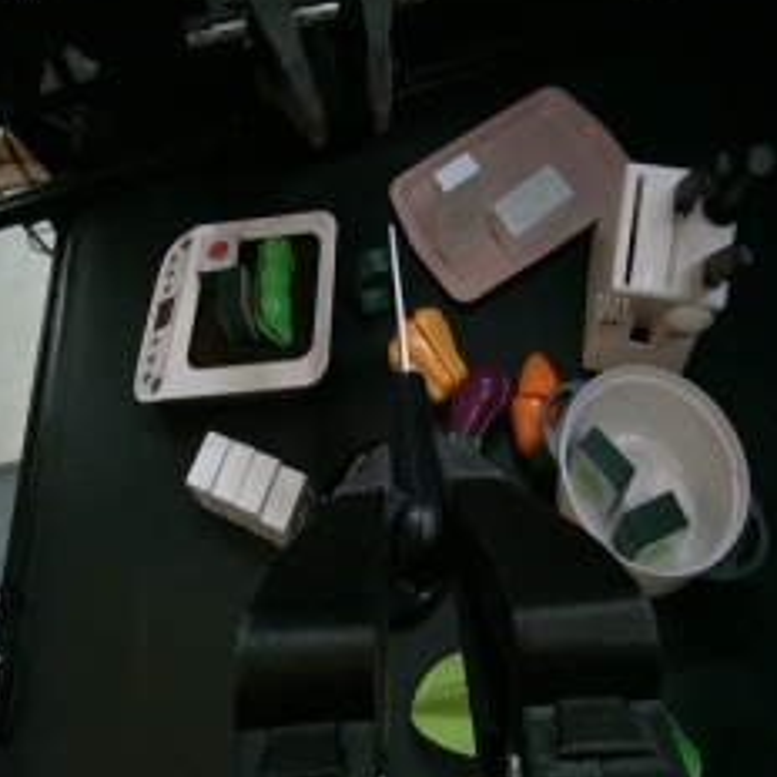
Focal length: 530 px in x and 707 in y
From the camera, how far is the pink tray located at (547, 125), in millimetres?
575 mm
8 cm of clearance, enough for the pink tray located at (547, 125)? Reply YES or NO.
NO
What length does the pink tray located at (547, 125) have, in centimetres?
22.3 cm
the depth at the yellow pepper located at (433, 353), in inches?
16.8 in
